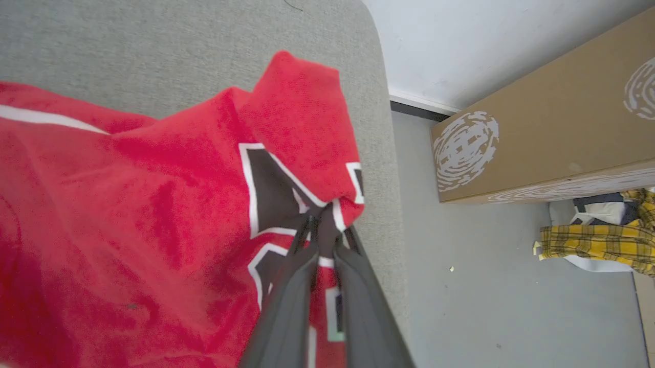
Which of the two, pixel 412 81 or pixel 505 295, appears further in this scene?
pixel 505 295

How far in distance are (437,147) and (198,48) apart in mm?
709

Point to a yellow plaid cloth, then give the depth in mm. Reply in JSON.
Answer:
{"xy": [598, 245], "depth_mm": 718}

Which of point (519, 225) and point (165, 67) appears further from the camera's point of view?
point (519, 225)

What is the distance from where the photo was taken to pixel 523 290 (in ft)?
2.573

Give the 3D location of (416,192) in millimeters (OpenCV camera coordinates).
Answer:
(256, 27, 714)

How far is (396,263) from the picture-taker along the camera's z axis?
0.230 m

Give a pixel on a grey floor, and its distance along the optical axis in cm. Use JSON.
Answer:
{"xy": [486, 286], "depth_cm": 73.1}

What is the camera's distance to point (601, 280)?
3.198 ft

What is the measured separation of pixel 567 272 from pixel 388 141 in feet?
3.616

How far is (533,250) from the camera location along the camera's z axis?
2.767 feet

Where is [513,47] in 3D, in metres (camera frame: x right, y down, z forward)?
(0.391, -0.284, 0.512)

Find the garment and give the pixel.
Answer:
[154, 204]

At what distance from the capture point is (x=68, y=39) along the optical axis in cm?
15.2

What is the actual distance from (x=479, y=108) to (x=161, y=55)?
68.4cm

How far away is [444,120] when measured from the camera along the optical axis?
2.390ft

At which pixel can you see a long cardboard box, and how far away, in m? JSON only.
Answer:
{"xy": [542, 128], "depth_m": 0.497}

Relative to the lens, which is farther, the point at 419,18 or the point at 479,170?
the point at 479,170

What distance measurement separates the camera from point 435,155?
75.6 centimetres

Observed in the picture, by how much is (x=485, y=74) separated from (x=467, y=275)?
0.541 m

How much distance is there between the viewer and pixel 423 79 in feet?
2.048
